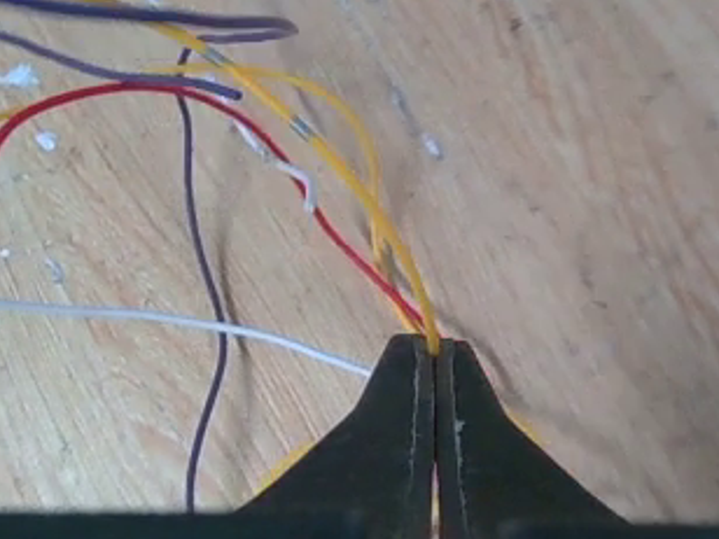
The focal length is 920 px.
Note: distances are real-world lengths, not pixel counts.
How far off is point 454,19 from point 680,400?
120 mm

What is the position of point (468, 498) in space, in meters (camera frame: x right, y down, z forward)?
(0.010, 0.020, 0.082)

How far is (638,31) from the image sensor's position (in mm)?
239

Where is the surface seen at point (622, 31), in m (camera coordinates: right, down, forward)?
(0.071, -0.064, 0.240)

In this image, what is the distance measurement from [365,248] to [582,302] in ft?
0.189

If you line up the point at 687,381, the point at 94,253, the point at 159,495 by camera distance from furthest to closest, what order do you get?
the point at 94,253 > the point at 159,495 > the point at 687,381

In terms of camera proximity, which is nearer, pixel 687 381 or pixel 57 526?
pixel 57 526

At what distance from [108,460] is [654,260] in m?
0.146

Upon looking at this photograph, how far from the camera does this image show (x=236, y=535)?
35 millimetres

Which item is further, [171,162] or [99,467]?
[171,162]

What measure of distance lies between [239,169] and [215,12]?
0.167ft

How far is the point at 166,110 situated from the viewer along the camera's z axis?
0.265 metres

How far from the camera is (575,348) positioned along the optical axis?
0.721 ft

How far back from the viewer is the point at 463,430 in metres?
0.101

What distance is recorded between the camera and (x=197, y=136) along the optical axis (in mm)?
260

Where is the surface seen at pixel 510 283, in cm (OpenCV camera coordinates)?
(3.8, 0.3, 22.8)

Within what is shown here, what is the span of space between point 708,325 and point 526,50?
8.9 centimetres

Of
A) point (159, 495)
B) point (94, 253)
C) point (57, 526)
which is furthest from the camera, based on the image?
point (94, 253)

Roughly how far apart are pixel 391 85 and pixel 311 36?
2.9cm

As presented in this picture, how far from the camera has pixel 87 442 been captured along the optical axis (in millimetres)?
242

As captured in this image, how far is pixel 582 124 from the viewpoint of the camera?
23.6cm

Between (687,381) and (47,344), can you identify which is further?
(47,344)

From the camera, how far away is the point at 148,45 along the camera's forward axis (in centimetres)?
27.3
